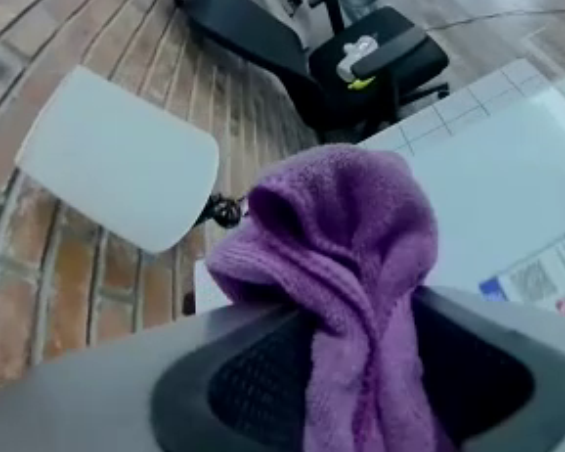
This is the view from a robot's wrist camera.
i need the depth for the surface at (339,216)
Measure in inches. Around 3.7 in
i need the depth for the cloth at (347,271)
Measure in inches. Around 3.6 in
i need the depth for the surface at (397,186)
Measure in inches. Around 3.6 in
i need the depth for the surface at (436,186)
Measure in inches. Around 5.5 in
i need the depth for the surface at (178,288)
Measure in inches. Around 17.9 in
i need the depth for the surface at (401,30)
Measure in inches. Around 34.8 in
